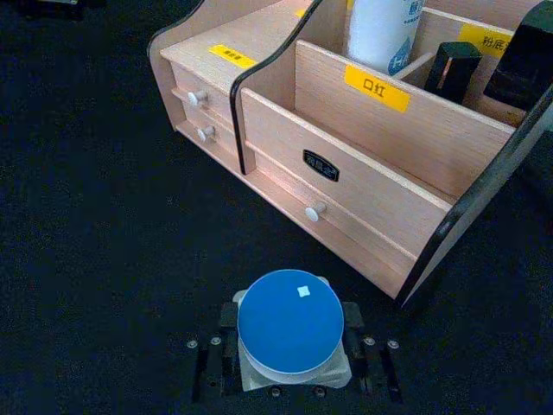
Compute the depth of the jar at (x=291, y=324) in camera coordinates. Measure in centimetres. 14.6 centimetres
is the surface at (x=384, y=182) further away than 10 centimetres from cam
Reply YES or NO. YES
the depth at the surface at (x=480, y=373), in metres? 0.201 metres
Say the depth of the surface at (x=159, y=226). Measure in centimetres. 28.1 centimetres
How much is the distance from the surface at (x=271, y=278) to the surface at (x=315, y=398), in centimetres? 6.3 centimetres
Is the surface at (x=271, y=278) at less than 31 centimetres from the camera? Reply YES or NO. YES
